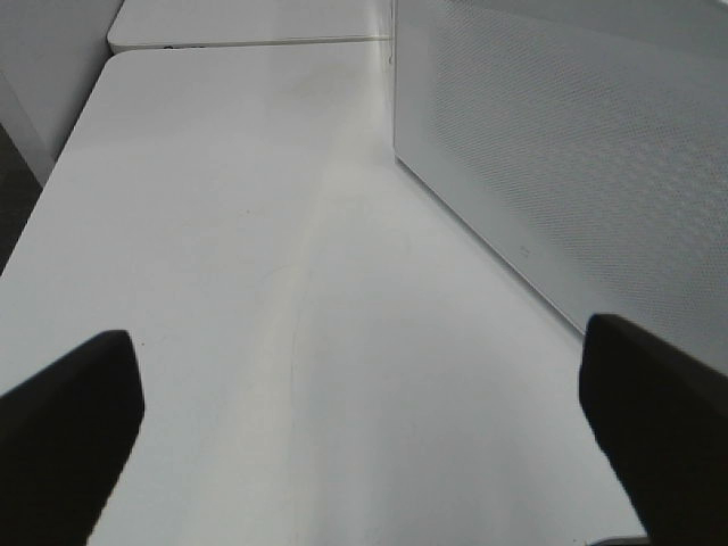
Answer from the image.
How far is the surface at (668,337) from where the picture was taken? In cm, please. Digits only.
Answer: 33.2
Is the surface at (155,237) at a shallower depth than the surface at (559,76)?
Answer: No
What's the depth to the surface at (325,207)? In cm, please. Digits only.
Answer: 51.2
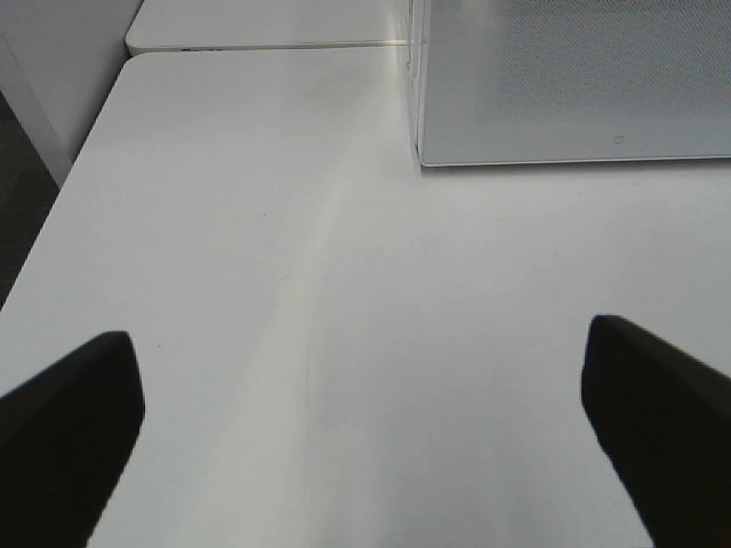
How far is the surface at (155,477) from where the picture was taken? In cm, please. Digits only.
Answer: 36.2
Is the surface at (376,307) at a shallower depth than the surface at (336,430)?
Answer: No
What's the depth to the surface at (175,365)? In cm, please. Digits only.
Answer: 41.5
